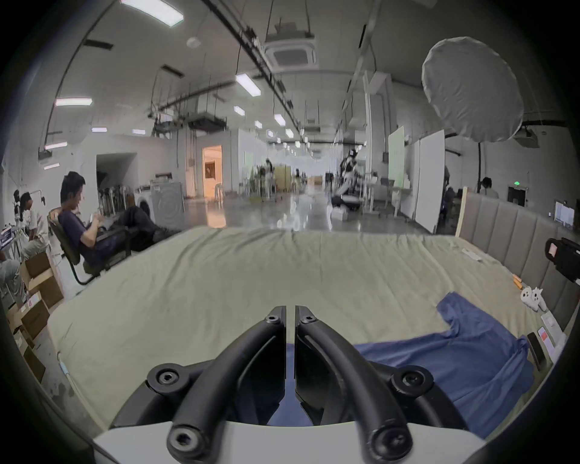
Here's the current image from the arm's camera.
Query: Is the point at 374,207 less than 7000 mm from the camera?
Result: yes
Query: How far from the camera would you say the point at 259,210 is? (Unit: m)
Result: That's 4.276 m.
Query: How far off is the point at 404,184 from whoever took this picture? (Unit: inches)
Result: 123.6 in, roughly.
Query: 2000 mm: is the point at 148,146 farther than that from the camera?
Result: yes
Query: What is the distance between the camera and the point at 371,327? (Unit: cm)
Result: About 33.6 cm.
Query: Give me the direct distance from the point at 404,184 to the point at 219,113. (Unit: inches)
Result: ~284.1 in
